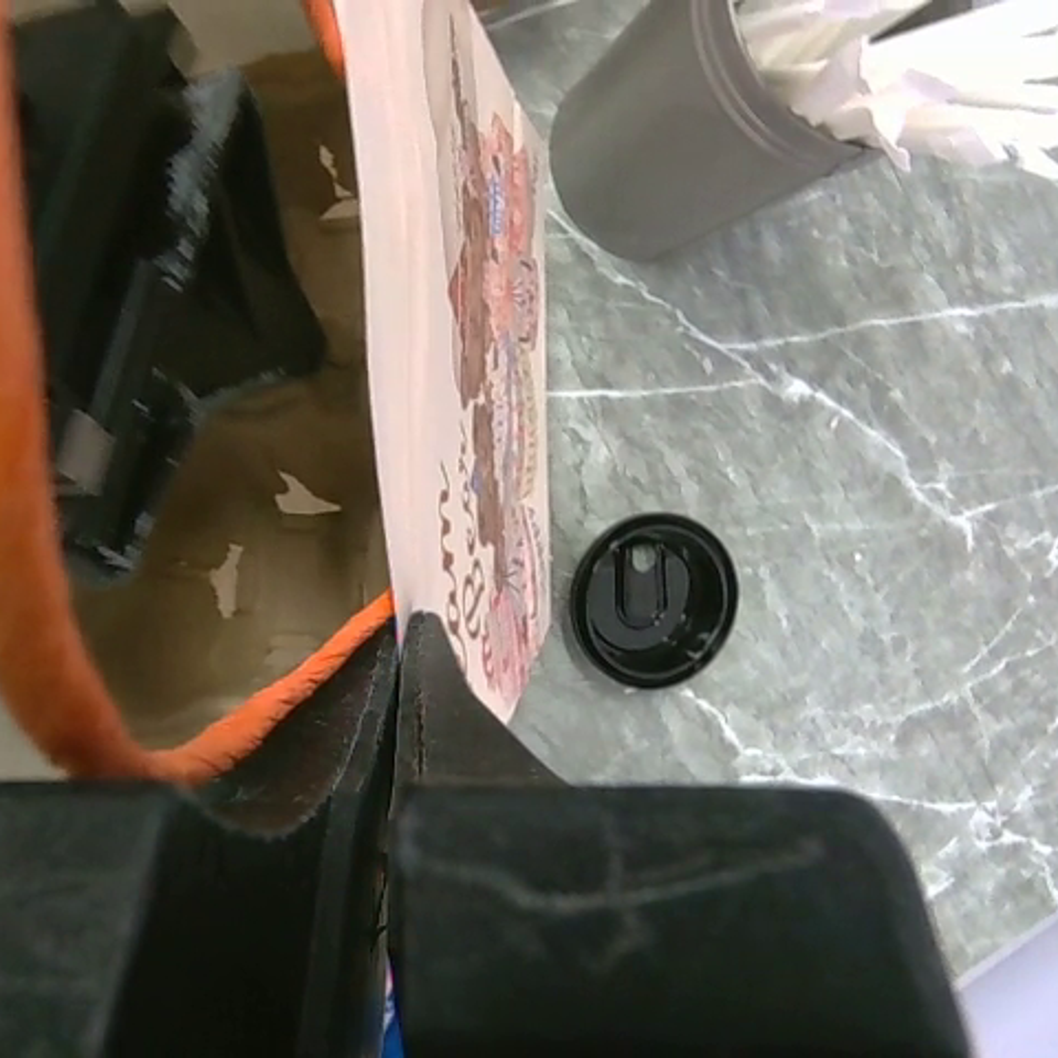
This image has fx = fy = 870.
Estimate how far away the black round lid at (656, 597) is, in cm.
44.8
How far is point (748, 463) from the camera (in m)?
0.471
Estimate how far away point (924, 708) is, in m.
0.504
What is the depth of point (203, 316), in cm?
17.7
